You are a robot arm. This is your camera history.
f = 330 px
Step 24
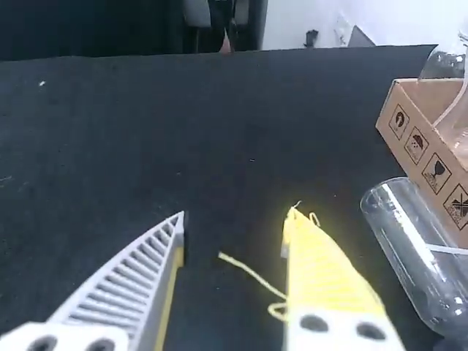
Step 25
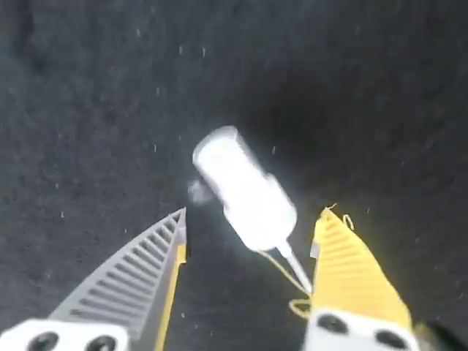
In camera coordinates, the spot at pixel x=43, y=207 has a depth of one hundred forty millimetres.
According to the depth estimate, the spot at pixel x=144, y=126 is one hundred seventeen millimetres from the camera.
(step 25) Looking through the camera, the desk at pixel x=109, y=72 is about one hundred five millimetres away.
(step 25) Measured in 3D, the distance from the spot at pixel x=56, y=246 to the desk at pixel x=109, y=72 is ninety-two millimetres.
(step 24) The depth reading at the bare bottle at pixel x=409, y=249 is two hundred nineteen millimetres.
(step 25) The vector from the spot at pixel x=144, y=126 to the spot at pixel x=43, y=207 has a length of sixty-one millimetres.
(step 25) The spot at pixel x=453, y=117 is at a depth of one hundred thirteen millimetres.
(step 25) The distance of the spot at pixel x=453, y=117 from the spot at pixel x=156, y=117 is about one hundred millimetres.
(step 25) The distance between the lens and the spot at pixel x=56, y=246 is one hundred fifty-five millimetres.
